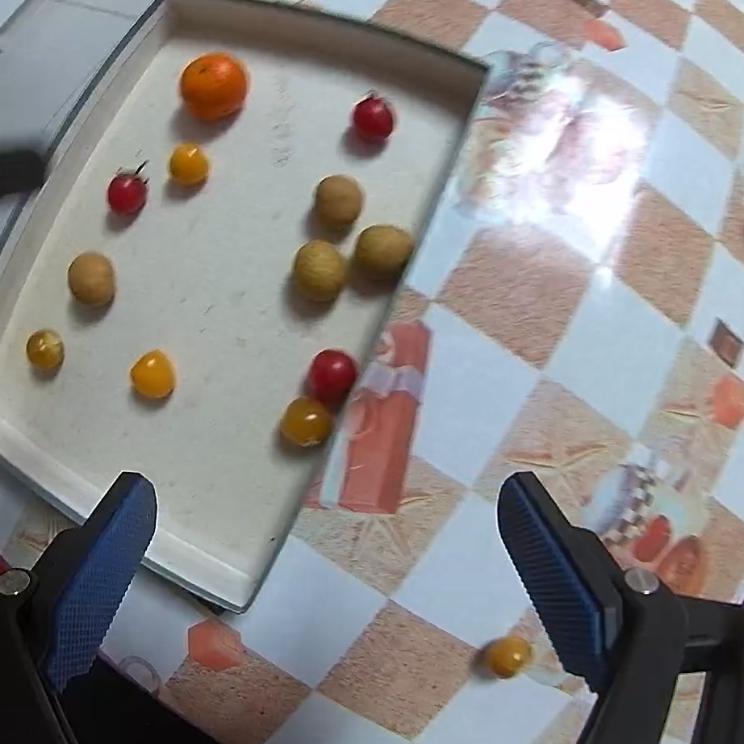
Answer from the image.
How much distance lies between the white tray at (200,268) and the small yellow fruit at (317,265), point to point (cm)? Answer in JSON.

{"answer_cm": 7}

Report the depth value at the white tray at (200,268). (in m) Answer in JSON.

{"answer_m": 0.25}

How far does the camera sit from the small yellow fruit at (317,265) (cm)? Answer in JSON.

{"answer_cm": 22}

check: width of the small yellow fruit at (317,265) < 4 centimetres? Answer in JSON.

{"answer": true}

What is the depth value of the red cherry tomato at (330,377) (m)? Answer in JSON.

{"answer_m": 0.22}

